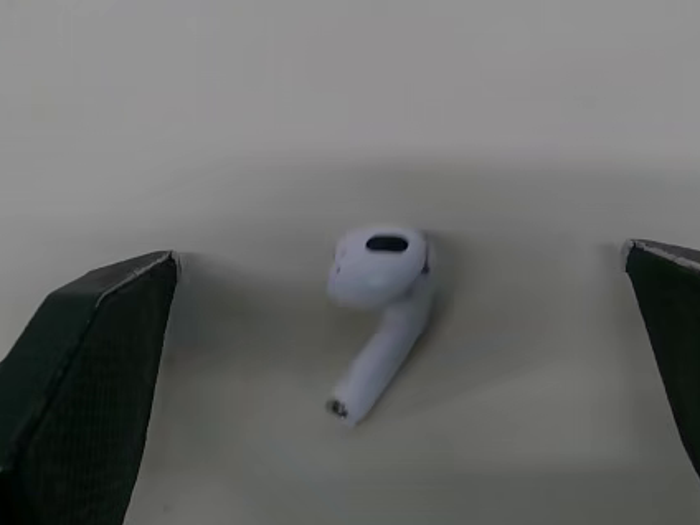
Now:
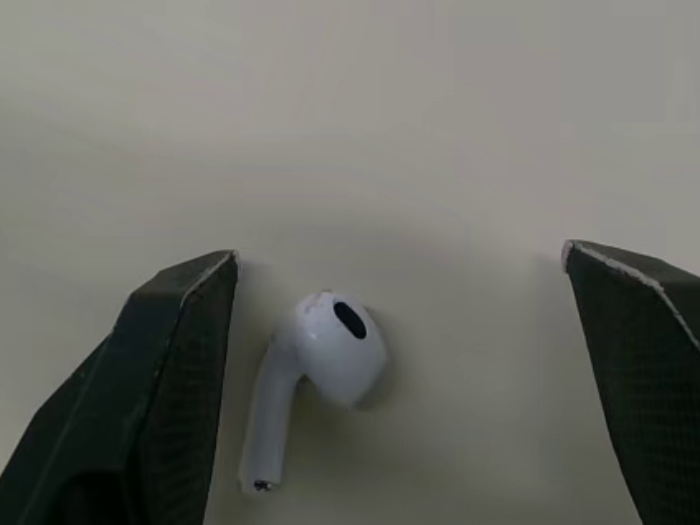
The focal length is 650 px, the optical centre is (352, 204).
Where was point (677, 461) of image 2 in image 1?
on the gripper
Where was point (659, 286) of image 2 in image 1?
on the gripper
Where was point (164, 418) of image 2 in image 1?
on the gripper
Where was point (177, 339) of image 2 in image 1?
on the gripper
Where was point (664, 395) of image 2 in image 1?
on the gripper
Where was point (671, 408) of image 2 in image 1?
on the gripper
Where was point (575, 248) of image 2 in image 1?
on the gripper
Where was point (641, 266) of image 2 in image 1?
on the gripper
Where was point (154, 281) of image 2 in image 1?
on the gripper
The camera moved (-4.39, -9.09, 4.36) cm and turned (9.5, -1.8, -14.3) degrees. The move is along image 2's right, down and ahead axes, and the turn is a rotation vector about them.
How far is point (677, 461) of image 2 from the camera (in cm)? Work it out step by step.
Match in image 1: it moves with the camera, so can't triangulate
Depth ≈ 6.9 cm
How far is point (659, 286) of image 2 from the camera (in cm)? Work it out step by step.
Match in image 1: it moves with the camera, so can't triangulate
Depth ≈ 7.6 cm
